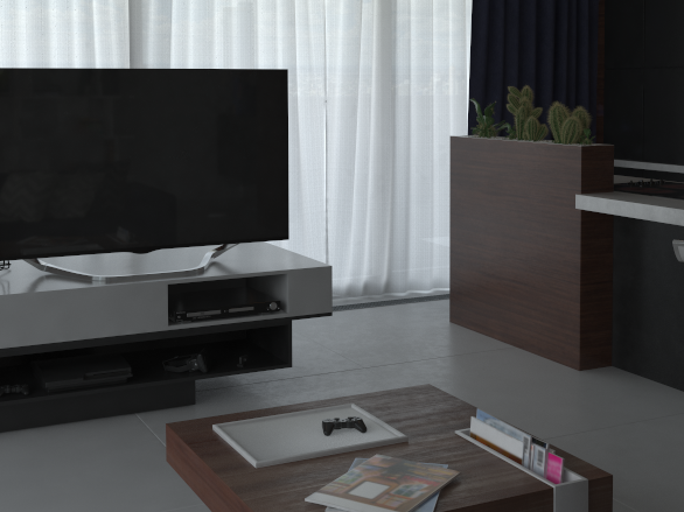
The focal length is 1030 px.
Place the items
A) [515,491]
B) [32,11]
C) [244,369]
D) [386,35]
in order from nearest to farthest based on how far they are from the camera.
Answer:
[515,491]
[244,369]
[32,11]
[386,35]

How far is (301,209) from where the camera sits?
5705mm

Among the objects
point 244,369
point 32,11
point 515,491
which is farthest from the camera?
point 32,11

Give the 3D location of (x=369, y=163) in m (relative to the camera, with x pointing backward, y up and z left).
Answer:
(-5.90, 0.53, -0.16)

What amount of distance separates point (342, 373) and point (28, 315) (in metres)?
1.40

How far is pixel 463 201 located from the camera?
5.18 metres

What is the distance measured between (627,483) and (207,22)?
10.5 ft

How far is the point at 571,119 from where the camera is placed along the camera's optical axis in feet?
14.6

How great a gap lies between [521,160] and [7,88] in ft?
7.51

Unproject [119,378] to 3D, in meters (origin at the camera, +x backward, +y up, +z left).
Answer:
(-3.83, -0.44, 0.81)

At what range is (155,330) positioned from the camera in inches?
152

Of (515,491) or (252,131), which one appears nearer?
(515,491)

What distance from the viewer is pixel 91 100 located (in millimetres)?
3823

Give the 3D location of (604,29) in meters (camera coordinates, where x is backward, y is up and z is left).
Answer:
(-6.37, 1.42, -1.65)

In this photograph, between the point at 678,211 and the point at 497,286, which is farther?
the point at 497,286

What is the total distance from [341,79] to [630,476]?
10.2 ft

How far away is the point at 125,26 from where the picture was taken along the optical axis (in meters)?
5.16

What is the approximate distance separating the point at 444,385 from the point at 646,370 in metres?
0.85

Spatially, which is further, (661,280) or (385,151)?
(385,151)

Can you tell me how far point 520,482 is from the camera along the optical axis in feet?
7.73

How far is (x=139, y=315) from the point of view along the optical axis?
12.5ft

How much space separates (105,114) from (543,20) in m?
3.30

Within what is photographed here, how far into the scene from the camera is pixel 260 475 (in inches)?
94.5
